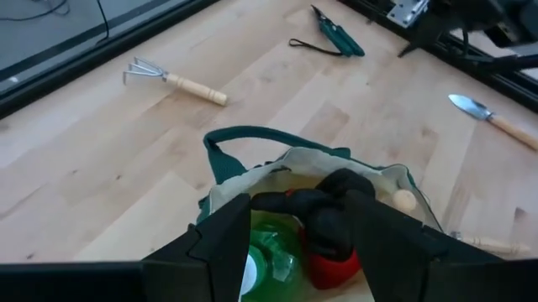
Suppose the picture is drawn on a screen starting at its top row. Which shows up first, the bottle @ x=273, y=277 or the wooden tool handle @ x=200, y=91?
the wooden tool handle

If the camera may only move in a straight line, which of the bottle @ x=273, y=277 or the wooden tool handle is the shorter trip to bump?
the bottle

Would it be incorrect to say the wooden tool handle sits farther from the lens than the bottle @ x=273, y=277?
no

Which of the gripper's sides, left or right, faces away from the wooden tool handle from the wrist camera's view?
right

